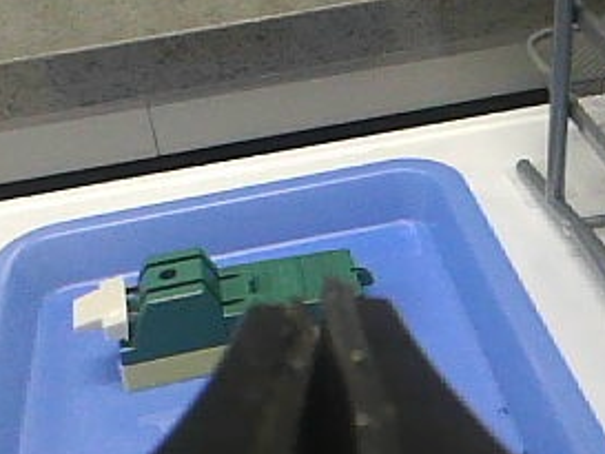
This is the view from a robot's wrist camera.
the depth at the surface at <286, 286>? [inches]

21.2 inches.

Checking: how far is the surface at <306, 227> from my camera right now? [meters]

0.626 meters.

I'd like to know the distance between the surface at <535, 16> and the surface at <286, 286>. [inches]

11.1 inches.

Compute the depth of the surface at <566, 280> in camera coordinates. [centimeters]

56.5 centimeters.

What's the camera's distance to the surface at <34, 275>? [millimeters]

607 millimeters.

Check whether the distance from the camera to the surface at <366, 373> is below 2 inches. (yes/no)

No.

